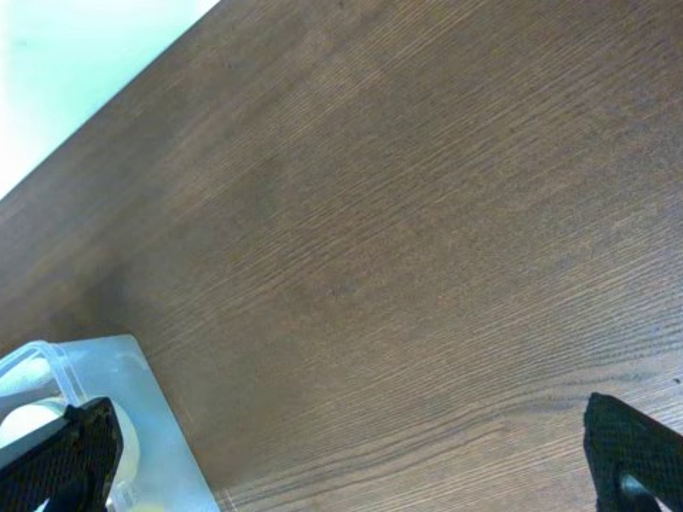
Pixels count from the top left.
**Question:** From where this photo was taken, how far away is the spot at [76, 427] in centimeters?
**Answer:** 8.4 centimetres

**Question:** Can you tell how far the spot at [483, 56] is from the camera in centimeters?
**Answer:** 32.7 centimetres

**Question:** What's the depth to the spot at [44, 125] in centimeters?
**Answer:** 45.0 centimetres

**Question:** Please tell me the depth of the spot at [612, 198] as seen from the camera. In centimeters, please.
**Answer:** 30.0 centimetres

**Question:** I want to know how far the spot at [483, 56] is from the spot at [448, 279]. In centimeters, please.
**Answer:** 16.2 centimetres

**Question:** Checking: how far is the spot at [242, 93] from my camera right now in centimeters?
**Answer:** 40.0 centimetres

